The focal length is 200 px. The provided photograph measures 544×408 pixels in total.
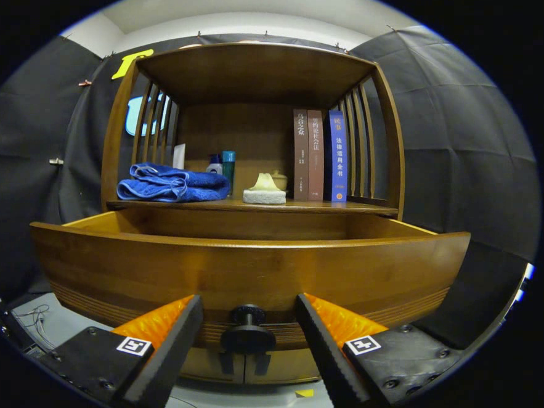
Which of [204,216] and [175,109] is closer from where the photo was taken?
[204,216]

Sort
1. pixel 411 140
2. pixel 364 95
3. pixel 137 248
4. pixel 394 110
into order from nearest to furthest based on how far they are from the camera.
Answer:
1. pixel 137 248
2. pixel 394 110
3. pixel 364 95
4. pixel 411 140

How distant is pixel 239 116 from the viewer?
2.029 ft

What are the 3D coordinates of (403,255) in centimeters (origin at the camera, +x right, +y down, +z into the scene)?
(12.4, 5.1, 15.2)

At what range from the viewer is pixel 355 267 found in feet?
0.479

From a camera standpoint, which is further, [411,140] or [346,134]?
[411,140]

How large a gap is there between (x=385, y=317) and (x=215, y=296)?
175 millimetres

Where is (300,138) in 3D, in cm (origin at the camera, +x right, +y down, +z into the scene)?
(7.3, -18.7, 47.7)

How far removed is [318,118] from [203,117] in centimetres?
38.8

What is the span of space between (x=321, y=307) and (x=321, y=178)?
0.410m

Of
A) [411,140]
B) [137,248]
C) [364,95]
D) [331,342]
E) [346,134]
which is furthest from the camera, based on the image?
[411,140]

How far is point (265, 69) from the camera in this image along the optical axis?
0.395 m

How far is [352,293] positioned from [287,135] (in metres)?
0.599

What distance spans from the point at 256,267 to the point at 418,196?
910mm

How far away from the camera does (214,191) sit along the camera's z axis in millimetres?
395

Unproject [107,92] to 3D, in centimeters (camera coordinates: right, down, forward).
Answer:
(-103.7, -88.4, 77.4)

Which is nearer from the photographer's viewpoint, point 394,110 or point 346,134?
point 394,110

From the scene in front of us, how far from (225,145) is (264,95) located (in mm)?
231

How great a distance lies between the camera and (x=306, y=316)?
4.56 inches

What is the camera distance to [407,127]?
747 mm

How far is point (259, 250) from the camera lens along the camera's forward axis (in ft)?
0.446

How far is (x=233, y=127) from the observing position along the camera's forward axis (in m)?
0.620

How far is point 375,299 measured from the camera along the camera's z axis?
0.151 meters
